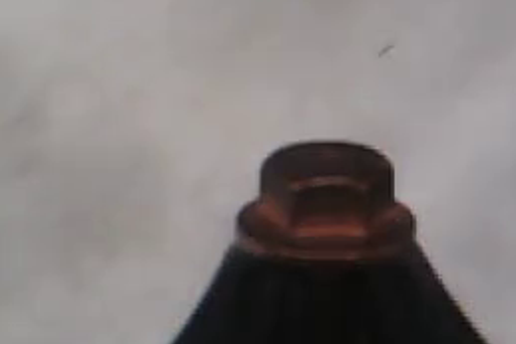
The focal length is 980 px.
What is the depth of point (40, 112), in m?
0.35
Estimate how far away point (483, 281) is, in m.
0.39
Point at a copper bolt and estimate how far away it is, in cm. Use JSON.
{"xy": [325, 205], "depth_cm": 10.6}
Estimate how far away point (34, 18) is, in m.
0.36
